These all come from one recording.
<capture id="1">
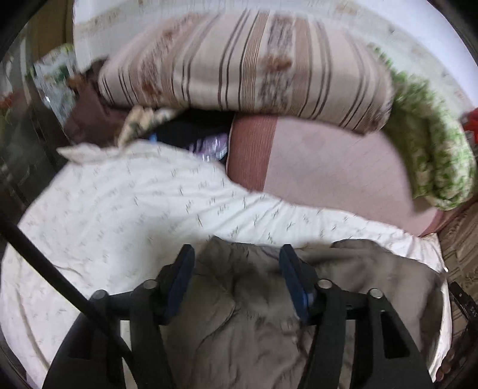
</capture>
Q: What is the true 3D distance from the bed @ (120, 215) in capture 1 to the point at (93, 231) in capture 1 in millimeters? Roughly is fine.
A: Approx. 77 mm.
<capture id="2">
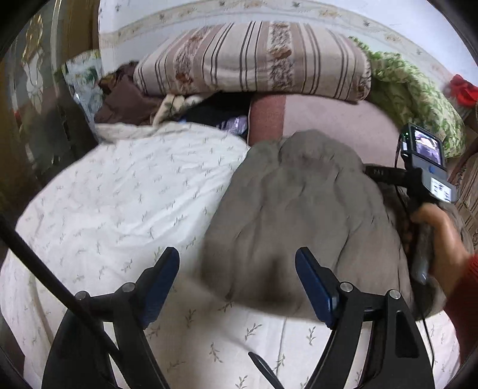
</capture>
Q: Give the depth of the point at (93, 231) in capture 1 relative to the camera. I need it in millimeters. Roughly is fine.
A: Approx. 302 mm.
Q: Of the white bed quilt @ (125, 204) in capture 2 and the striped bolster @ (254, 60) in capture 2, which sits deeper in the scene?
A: The striped bolster.
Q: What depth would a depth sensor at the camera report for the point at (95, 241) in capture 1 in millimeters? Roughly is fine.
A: Approx. 290 mm.
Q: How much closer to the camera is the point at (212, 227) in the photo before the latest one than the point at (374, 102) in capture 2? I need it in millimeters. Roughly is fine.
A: 106 mm.
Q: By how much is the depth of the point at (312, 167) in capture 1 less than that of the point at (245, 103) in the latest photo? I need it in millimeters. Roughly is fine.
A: 164 mm.
